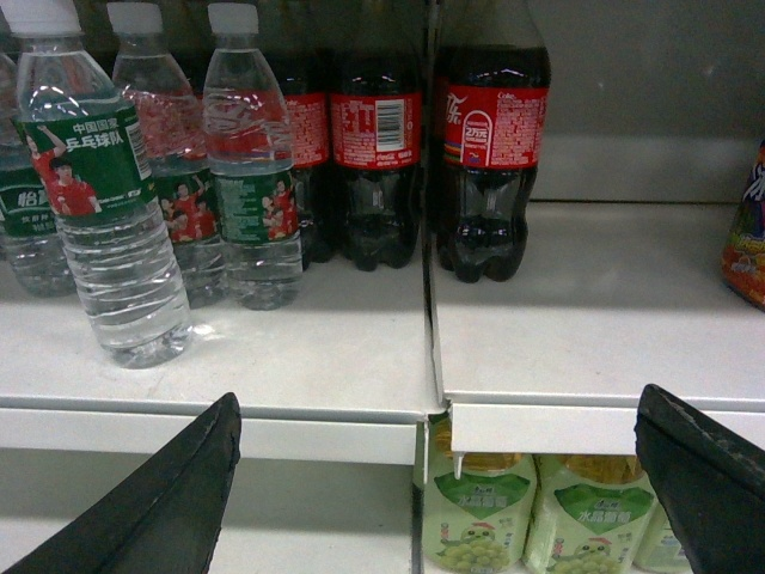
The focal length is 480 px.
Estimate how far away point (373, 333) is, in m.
0.379
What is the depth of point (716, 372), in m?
0.320
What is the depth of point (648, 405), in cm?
9.1
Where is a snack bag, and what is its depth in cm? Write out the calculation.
Position in the image: (595, 501)
Opposite edges: (532, 513), (649, 516)
Apparent span = sqrt((649 - 532)^2 + (516 - 513)^2) = 117 px
Actual span ≈ 10.3 cm
Depth = focal length * actual span / apparent span = 480 * 10.3 / 117 = 42.3 cm
